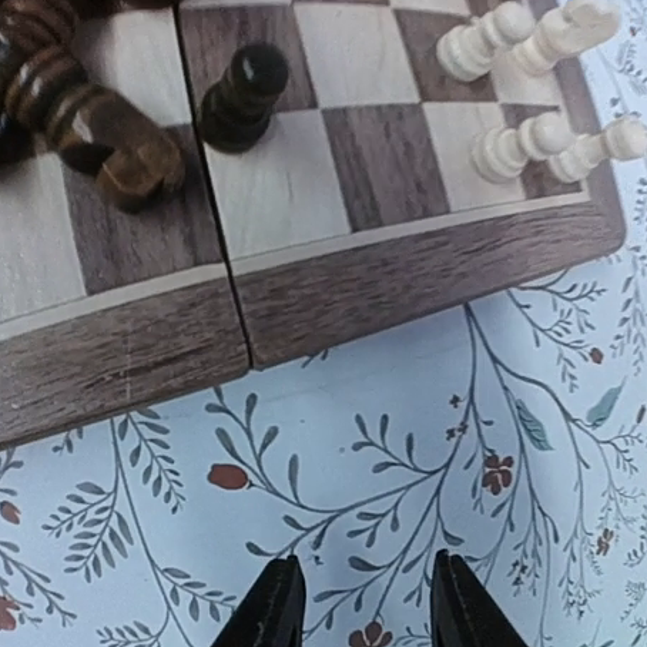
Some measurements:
> how much left or right till im lined up with the dark pawn at 237,104
I need it in inches. No need to be exact. Leave out the unit. Positive means right.
-1
> If we only count the gripper's forward direction, how far is the dark pawn at 237,104 from the fingertips (inches)? No need to be exact. Leave out the unit.
1
> Per the end effector's camera, does it need to go up or down to point at the dark pawn at 237,104?
up
